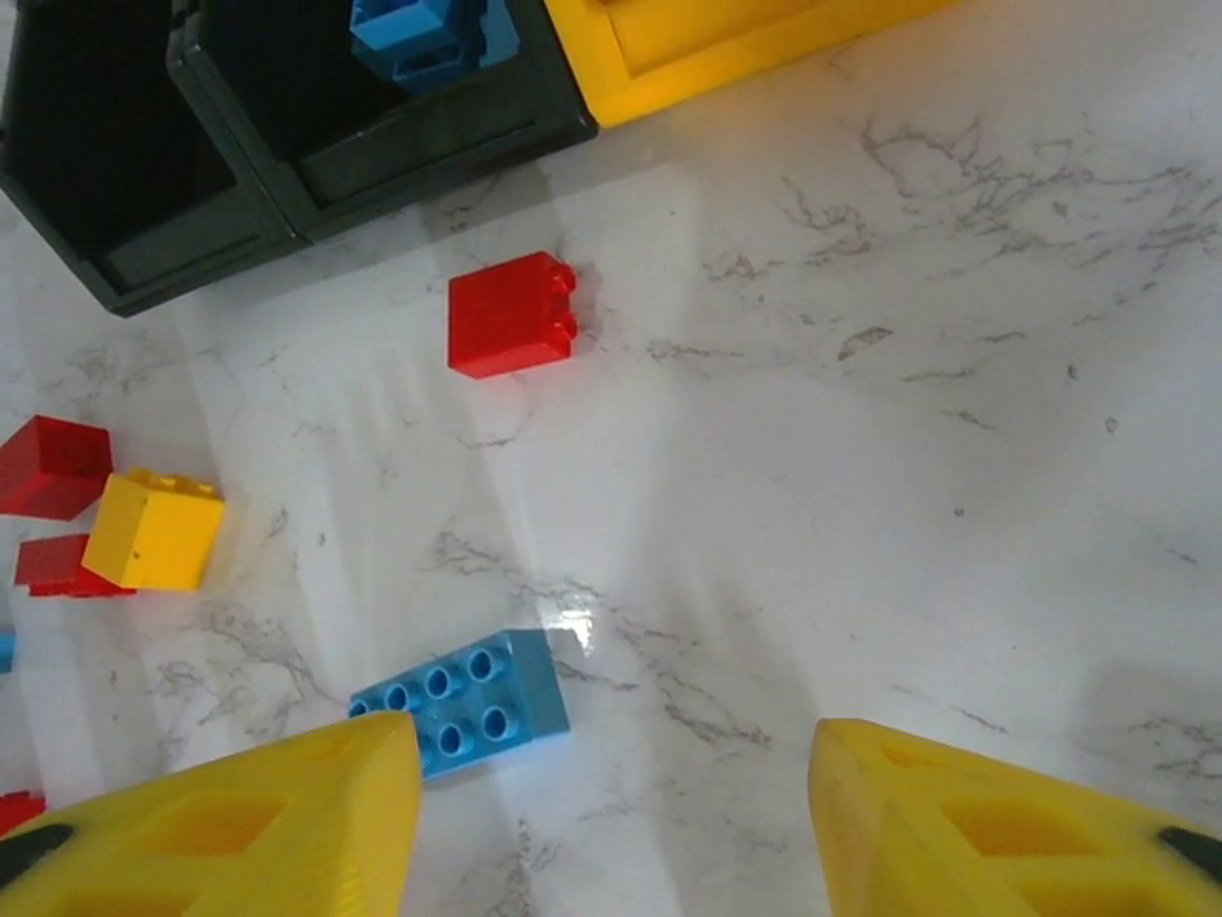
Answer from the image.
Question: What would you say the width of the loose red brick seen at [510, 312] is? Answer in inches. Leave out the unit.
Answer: 1.6

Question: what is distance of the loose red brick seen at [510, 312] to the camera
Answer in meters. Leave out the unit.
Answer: 0.236

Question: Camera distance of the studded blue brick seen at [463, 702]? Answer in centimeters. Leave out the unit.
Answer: 21.3

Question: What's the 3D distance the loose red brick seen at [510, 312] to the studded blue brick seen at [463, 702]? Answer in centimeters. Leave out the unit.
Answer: 11.8

